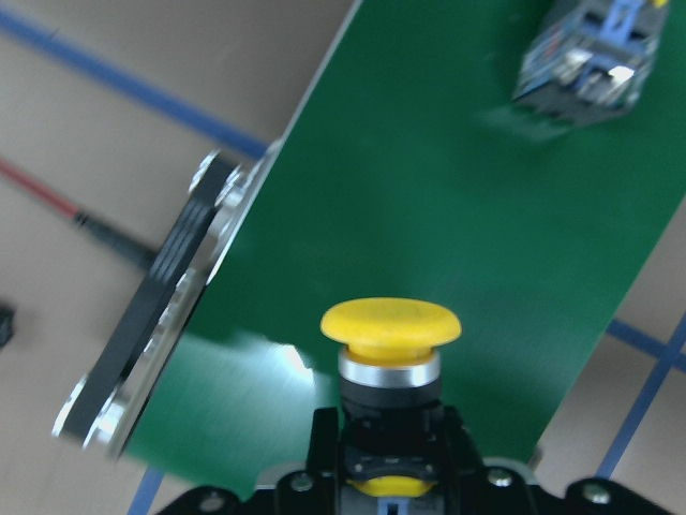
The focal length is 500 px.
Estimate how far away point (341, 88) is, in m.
0.180
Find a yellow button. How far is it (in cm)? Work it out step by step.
Location: (391, 332)
Edges: (322, 331), (460, 331)
Size in pixels = 460 - 322 = 138 px
Real size ≈ 3.8 cm
Distance from the camera = focal length × real size / size in pixels = 500 × 3.8 / 138 = 13.8 cm
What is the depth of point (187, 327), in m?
0.187
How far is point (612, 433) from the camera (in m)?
0.292
